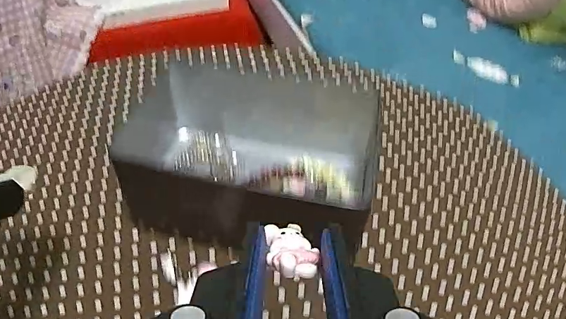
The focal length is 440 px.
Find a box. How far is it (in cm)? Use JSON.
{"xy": [249, 154], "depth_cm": 31.9}
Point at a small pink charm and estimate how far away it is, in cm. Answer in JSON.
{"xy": [290, 248], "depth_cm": 13.2}
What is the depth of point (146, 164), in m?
0.22
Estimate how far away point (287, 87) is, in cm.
28.4
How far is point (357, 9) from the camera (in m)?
1.14
